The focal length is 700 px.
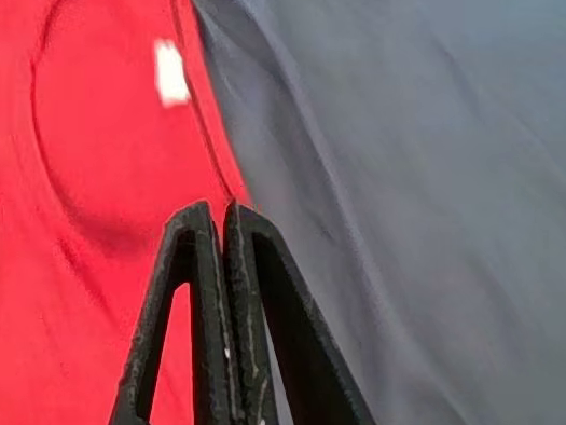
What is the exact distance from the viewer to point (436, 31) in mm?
390

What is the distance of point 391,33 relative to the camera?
1.272ft

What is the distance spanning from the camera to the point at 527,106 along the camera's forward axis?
1.253 feet

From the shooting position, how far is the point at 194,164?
0.356m

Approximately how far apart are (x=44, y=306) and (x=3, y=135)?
0.319 ft

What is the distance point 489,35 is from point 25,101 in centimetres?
24.8

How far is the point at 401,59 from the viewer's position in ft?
1.260

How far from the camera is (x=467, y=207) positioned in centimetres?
36.3

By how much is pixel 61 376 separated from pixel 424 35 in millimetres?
259

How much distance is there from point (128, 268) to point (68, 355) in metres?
0.054

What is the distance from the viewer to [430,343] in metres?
0.335

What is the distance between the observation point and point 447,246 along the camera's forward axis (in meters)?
0.354

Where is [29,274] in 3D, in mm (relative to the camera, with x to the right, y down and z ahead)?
(-132, 32, 345)

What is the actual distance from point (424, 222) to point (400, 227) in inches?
0.55

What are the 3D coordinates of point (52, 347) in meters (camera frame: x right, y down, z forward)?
(-0.117, 0.068, 0.335)

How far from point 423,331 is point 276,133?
0.388ft

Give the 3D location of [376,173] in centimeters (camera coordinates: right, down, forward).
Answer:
(4.4, -1.9, 35.6)

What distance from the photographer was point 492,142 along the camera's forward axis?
0.375 m
